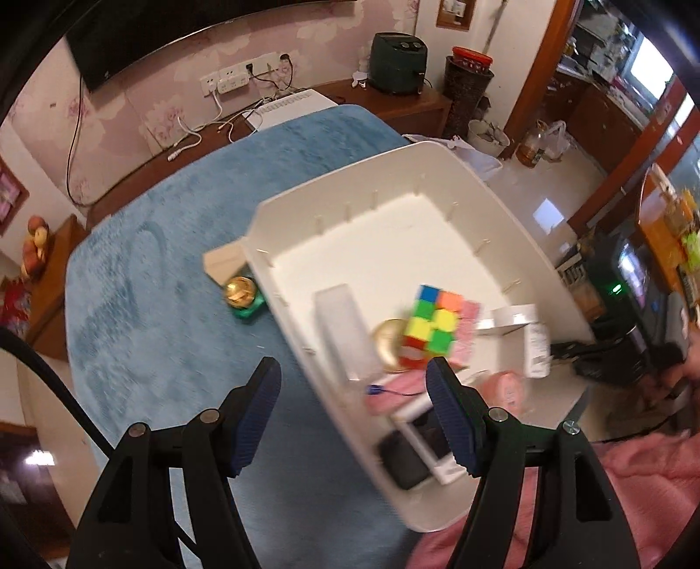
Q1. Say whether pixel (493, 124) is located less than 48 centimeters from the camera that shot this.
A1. no

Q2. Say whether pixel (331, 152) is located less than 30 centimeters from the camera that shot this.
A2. no

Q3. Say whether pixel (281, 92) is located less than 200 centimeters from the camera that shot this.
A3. yes

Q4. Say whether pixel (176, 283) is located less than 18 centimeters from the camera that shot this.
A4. no

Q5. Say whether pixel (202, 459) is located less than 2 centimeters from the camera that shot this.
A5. no

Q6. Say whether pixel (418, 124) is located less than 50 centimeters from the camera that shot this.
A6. no

